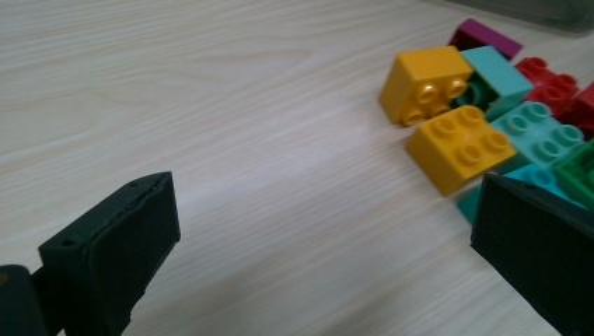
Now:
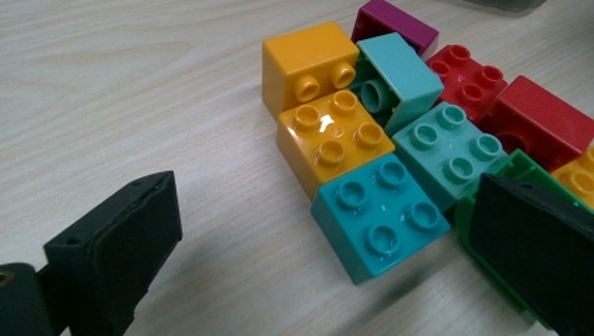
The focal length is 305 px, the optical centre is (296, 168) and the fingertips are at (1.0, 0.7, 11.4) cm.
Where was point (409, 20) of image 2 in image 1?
[498, 36]
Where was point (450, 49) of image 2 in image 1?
[529, 61]
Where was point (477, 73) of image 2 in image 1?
[554, 79]
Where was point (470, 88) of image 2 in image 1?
[550, 90]
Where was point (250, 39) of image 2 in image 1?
[355, 50]
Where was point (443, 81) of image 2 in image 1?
[532, 83]
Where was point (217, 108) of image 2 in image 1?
[337, 101]
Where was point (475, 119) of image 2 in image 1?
[555, 114]
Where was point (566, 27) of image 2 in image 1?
out of view
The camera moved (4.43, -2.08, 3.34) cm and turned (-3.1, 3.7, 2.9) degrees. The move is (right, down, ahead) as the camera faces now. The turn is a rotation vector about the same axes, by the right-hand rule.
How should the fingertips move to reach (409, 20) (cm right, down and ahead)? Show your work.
Match in image 1: (498, 36)
Lens distortion: small
Corrected for the turn = (498, 36) rotated by (3.1, -3.7, -2.9) degrees = (468, 12)
Shift in x = 468 - 409 = 59 px
Pixels from centre = 468 - 296 = 172 px
Depth = (focal length * move right - pixels from centre * move ahead) / shift = (305 * 4.43 - 172 * 3.34) / 59 = (1351.15 - 574.48) / 59 = 776.67 / 59 = 13.2 cm
Right of the camera = (x - centre x) * depth / focal length = (409 - 296) * 13.2 / 305 = 4.9 cm
Down from the camera = (y - centre y) * depth / focal length = (20 - 168) * 13.2 / 305 = -6.4 cm
Offset = (right, down, depth) - fingertips = (4.9, -6.4, 13.2) - (1.0, 0.7, 11.4) = (3.9, -7.1, 1.8) cm
Would the fingertips close on that exact spot? no
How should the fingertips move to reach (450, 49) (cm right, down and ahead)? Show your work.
Match in image 1: (529, 61)
Lens distortion: small
Corrected for the turn = (529, 61) rotated by (3.1, -3.7, -2.9) degrees = (498, 36)
Shift in x = 498 - 450 = 48 px
Pixels from centre = 498 - 296 = 202 px
Depth = (focal length * move right - pixels from centre * move ahead) / shift = (305 * 4.43 - 202 * 3.34) / 48 = (1351.15 - 674.68) / 48 = 676.47 / 48 = 14.1 cm
Right of the camera = (x - centre x) * depth / focal length = (450 - 296) * 14.1 / 305 = 7.1 cm
Down from the camera = (y - centre y) * depth / focal length = (49 - 168) * 14.1 / 305 = -5.5 cm
Offset = (right, down, depth) - fingertips = (7.1, -5.5, 14.1) - (1.0, 0.7, 11.4) = (6.1, -6.2, 2.7) cm
Would the fingertips close on that exact spot? no
